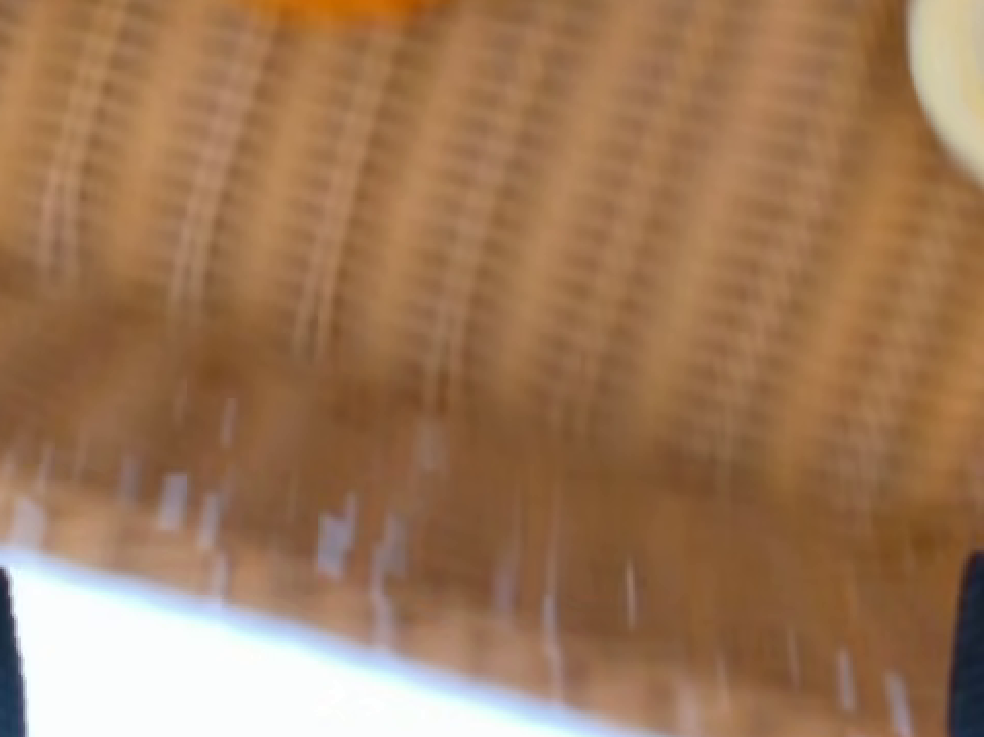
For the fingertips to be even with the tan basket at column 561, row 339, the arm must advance 4.5 in.
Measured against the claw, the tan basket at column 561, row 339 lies right.
